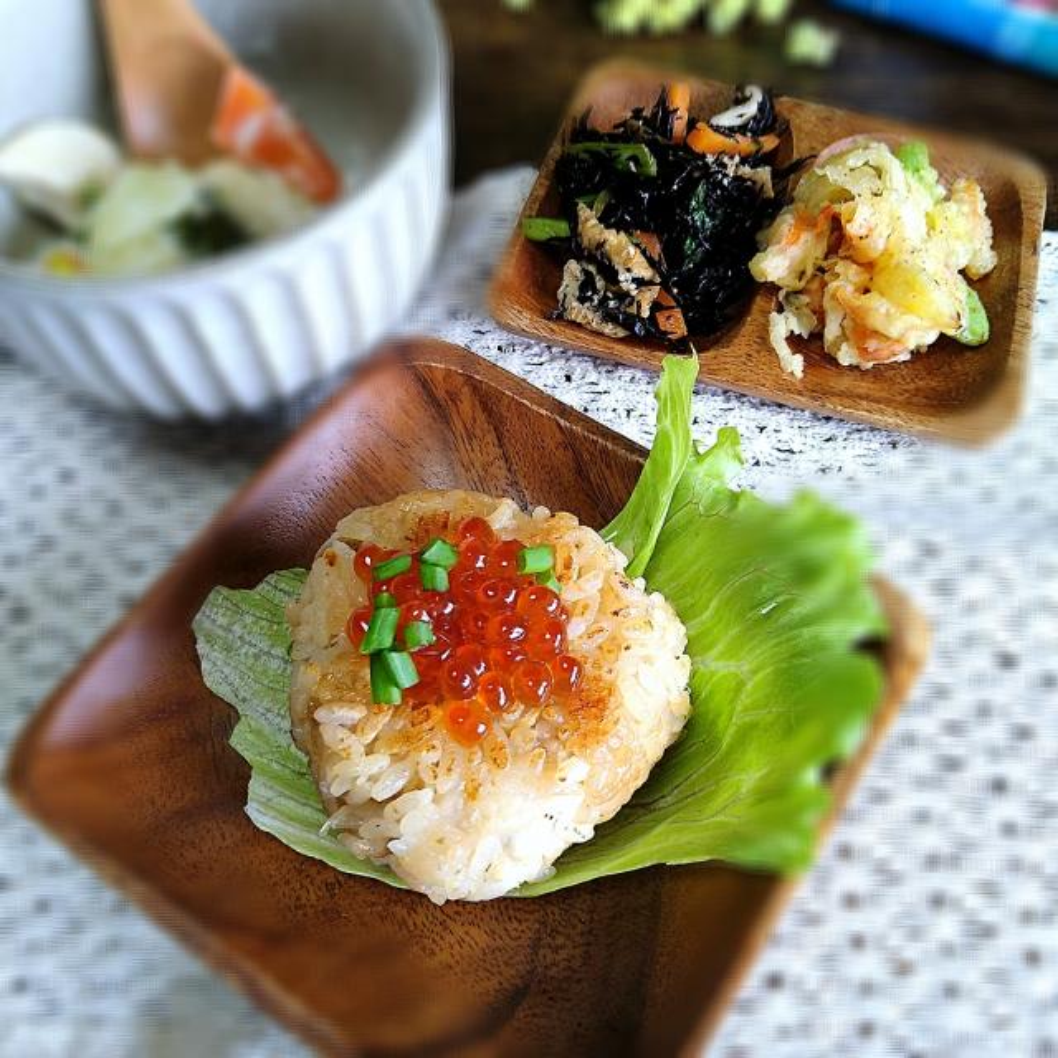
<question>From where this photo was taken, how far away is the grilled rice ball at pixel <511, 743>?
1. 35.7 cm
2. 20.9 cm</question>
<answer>1</answer>
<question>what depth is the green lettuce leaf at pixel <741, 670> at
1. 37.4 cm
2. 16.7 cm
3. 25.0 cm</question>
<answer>1</answer>
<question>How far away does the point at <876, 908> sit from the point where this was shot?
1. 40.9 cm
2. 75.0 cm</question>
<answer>1</answer>
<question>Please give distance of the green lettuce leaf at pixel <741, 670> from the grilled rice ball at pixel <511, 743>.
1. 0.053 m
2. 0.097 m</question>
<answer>1</answer>
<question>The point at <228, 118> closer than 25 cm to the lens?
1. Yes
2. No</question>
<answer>2</answer>
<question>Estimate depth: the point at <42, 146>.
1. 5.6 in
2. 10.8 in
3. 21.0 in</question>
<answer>3</answer>
